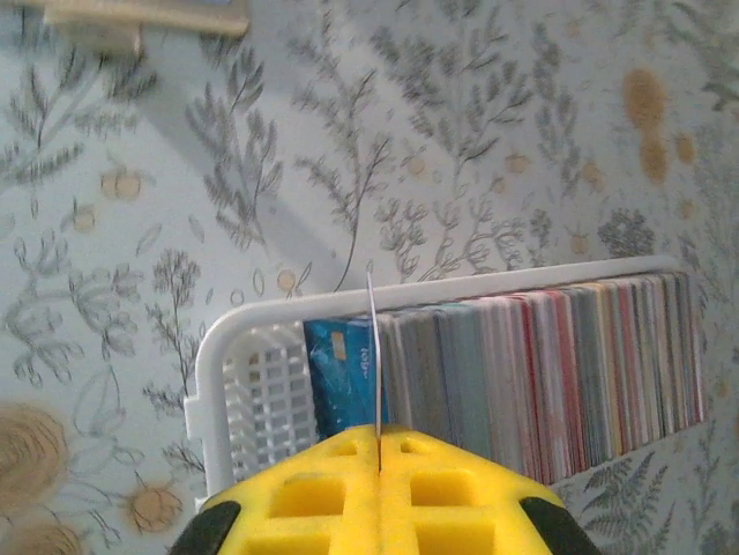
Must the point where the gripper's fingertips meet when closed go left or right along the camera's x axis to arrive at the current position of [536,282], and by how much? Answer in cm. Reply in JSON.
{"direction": "right", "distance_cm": 7.6}

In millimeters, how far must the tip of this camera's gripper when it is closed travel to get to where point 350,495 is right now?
27

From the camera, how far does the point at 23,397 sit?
161 mm

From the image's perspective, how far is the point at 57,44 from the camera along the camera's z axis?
0.17 metres

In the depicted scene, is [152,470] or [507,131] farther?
[507,131]

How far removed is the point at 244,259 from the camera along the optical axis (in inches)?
7.66

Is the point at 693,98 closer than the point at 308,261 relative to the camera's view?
No

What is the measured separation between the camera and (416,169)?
0.23 metres

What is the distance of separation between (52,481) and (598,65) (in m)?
0.36

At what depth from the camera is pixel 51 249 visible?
164 mm

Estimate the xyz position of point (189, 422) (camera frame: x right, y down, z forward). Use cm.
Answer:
(-6.0, 4.8, 14.8)

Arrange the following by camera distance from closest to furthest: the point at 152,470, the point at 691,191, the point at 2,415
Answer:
the point at 2,415 < the point at 152,470 < the point at 691,191

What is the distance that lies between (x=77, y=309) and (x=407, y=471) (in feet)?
0.50

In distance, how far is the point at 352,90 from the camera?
8.50 inches

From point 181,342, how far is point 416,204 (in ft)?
0.42

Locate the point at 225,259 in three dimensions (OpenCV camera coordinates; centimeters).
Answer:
(-6.2, -0.7, 19.1)

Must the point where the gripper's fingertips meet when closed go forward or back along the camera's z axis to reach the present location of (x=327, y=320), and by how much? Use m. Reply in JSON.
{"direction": "forward", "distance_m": 0.083}

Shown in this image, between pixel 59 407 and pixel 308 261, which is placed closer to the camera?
pixel 59 407

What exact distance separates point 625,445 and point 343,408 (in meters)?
0.14

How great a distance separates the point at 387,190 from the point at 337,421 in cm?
11.2

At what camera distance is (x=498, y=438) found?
0.18 meters

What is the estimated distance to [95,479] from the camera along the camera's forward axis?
6.72 inches

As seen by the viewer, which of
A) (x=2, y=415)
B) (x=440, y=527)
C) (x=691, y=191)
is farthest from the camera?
(x=691, y=191)

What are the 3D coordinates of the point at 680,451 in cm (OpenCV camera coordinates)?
(22.9, 13.0, 33.2)

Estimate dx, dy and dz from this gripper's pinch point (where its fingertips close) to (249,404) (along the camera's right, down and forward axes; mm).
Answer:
(-54, 19, 100)

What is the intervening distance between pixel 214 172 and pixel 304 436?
12.2 centimetres

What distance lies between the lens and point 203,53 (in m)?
0.19
